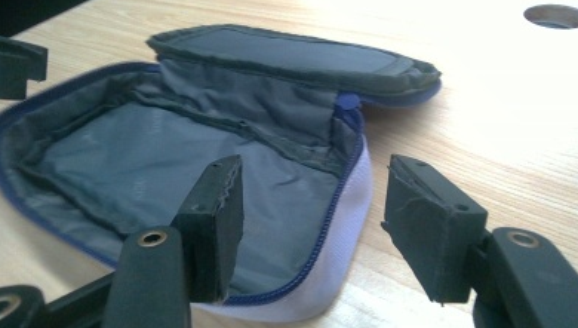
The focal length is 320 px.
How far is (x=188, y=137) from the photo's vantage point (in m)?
0.218

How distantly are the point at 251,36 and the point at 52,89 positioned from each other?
6.10 inches

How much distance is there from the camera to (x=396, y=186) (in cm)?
9.3

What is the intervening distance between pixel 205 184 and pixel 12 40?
22.1 cm

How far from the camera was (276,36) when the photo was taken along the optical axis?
28.2cm

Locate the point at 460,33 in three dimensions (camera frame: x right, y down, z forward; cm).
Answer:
(15.1, -11.5, 28.2)

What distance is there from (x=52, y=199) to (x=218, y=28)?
198mm

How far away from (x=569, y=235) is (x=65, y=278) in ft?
0.824

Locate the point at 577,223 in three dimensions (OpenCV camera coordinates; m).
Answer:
(0.140, 0.029, 0.155)

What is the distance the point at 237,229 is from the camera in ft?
0.297

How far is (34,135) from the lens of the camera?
208 millimetres

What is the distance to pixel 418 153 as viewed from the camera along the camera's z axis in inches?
7.70

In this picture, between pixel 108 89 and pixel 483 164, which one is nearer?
pixel 483 164

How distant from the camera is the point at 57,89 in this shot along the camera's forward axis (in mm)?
210

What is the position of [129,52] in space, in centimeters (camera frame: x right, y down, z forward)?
(-16.4, -11.5, 32.9)

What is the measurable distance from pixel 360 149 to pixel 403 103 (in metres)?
0.048

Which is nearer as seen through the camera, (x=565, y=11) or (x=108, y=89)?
(x=108, y=89)

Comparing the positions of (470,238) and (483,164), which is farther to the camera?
(483,164)

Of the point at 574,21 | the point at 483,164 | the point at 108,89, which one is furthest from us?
the point at 574,21

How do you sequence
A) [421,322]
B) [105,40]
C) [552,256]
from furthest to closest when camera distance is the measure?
1. [105,40]
2. [421,322]
3. [552,256]

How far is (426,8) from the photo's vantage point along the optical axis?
320mm

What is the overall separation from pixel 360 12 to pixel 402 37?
0.219 feet

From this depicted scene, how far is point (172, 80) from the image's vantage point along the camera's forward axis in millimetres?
246
